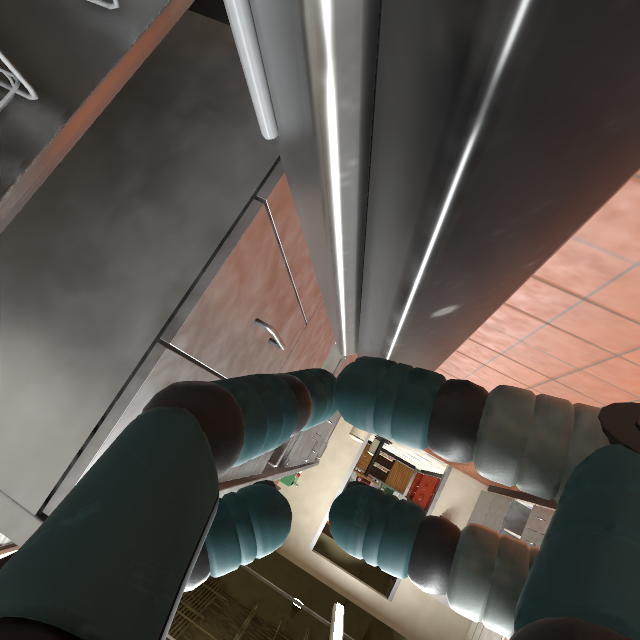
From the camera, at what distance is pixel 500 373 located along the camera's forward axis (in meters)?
1.782

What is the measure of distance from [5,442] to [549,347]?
1.382 metres

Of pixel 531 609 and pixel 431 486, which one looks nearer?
pixel 531 609

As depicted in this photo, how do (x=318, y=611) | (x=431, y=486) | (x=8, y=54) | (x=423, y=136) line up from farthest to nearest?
(x=318, y=611) > (x=431, y=486) > (x=8, y=54) > (x=423, y=136)

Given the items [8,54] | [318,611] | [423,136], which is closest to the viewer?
[423,136]

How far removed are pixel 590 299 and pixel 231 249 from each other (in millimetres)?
883

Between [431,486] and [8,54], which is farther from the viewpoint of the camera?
[431,486]

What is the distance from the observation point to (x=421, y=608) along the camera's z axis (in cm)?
598.7

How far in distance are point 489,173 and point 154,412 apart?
72 mm

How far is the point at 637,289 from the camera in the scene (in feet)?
2.953

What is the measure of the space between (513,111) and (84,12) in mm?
645

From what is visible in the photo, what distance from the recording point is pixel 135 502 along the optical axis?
5.2 cm

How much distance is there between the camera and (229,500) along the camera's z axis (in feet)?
0.337

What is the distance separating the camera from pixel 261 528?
0.324 ft

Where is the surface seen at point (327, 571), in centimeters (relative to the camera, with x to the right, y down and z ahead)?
(10.9, 366.3, 620.4)

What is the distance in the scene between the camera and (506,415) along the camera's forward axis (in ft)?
0.242

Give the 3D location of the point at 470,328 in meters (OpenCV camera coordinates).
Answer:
(0.074, 0.004, 0.209)

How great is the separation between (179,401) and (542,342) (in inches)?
57.42

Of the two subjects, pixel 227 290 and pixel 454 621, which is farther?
pixel 454 621

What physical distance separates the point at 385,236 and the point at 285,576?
13.934 metres

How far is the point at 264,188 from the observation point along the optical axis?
0.600 m

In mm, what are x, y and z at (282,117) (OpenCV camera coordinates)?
(-19, -103, 217)

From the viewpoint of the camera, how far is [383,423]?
0.084 m
